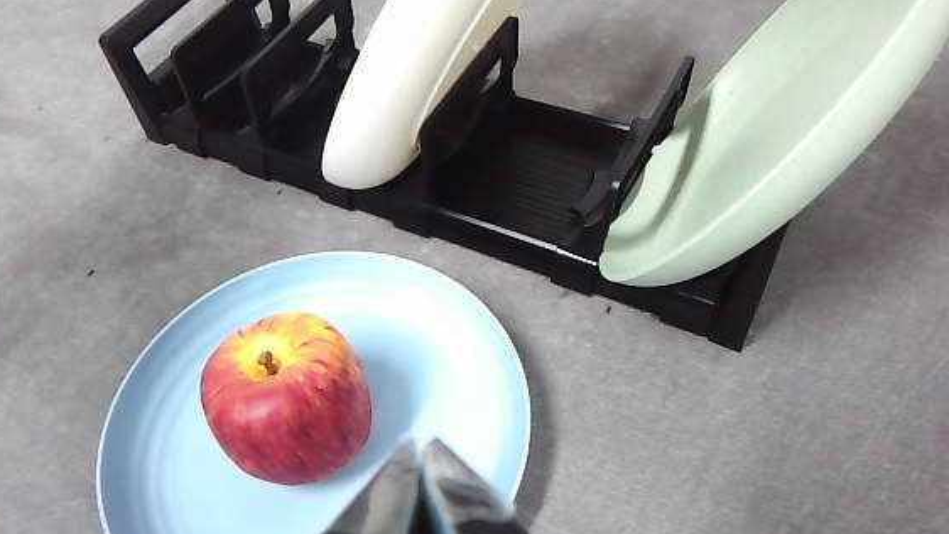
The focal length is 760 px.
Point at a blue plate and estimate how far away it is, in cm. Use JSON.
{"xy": [200, 529], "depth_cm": 34.4}
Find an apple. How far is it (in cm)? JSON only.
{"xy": [286, 397], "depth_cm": 30.2}
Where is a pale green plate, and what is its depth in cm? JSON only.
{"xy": [838, 59], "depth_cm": 33.5}
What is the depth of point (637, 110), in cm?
48.3
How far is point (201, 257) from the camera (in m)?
0.45
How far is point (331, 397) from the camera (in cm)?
30.9
